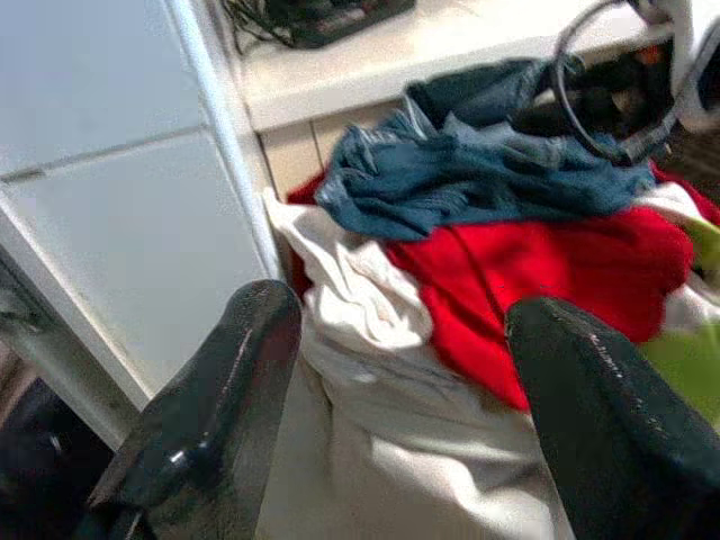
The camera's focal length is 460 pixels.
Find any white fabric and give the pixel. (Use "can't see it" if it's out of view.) (371, 371)
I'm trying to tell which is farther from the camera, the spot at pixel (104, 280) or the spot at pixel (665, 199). the spot at pixel (665, 199)
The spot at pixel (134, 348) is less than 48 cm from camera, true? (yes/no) yes
